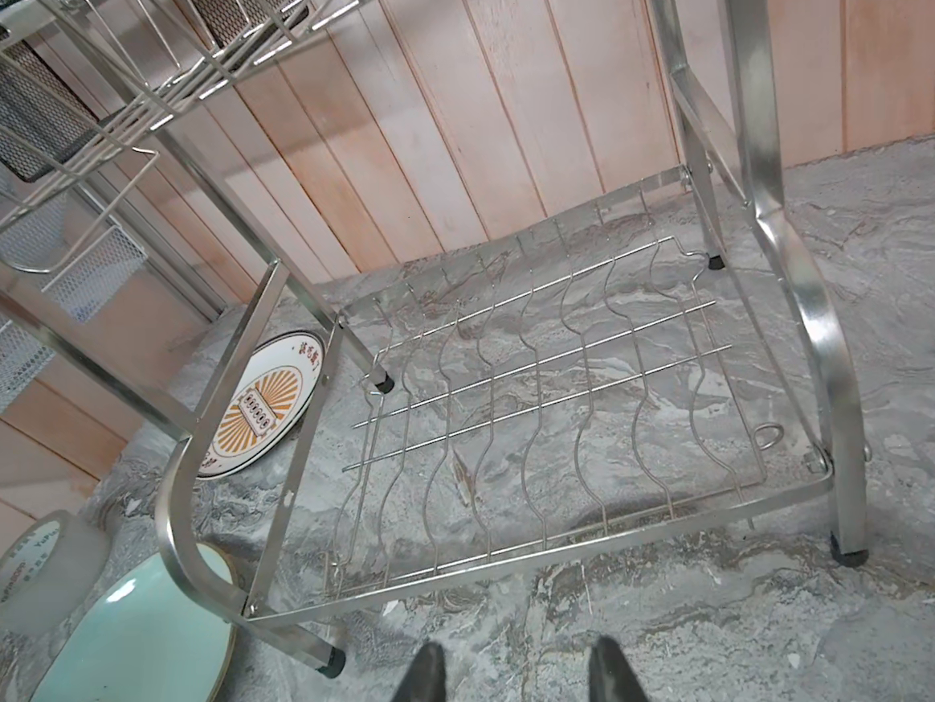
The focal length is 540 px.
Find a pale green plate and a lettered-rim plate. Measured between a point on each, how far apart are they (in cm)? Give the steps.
Pale green plate: pixel (143, 660), depth ≈ 41.6 cm
Lettered-rim plate: pixel (276, 385), depth ≈ 58.7 cm
Difference across the image ≈ 19.4 cm
Depth difference = 58.7 − 41.6 = 17.1 cm
Distance = √(difference across the image² + depth difference²) = √(19.4² + 17.1²) = 25.9 cm
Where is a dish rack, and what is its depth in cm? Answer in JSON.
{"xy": [587, 412], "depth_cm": 39.1}
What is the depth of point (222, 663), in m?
0.364
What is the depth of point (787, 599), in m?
0.265
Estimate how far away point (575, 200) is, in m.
0.569
